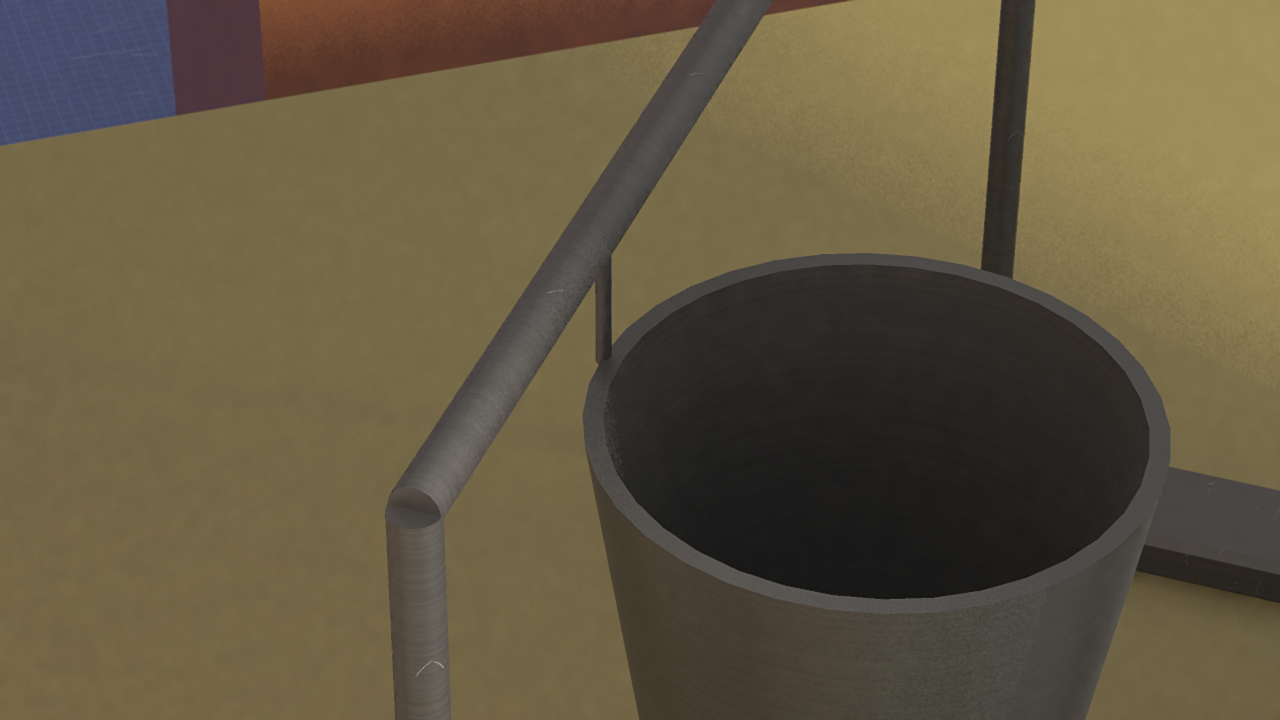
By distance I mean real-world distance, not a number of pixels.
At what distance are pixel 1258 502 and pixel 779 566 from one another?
29.7 centimetres

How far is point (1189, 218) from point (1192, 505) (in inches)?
5.44

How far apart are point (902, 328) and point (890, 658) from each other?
77 millimetres

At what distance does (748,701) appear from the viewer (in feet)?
1.62

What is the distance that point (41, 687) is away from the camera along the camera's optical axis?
2.607 feet

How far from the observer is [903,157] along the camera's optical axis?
3.180 feet

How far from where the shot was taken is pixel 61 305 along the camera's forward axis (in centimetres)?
91.2

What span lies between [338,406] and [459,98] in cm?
14.4

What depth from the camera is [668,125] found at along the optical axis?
1.701ft

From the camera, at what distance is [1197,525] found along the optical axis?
824 millimetres

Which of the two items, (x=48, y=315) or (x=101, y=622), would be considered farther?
(x=48, y=315)

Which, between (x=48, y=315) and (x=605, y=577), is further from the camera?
(x=48, y=315)

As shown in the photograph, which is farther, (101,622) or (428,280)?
(428,280)

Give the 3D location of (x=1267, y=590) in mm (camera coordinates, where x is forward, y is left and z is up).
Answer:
(816, -145, -53)

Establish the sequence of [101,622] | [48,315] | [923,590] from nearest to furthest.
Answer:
[923,590] < [101,622] < [48,315]

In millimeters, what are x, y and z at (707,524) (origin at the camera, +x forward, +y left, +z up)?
(548, -10, -25)

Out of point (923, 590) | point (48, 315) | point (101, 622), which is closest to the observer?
point (923, 590)

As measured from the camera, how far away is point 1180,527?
82.3 cm

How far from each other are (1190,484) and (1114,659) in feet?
0.18

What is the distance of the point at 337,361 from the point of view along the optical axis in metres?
0.89

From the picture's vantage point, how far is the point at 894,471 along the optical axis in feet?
1.82

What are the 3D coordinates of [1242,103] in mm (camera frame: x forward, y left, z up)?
(992, -169, 72)

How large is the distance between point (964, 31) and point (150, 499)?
0.30 metres
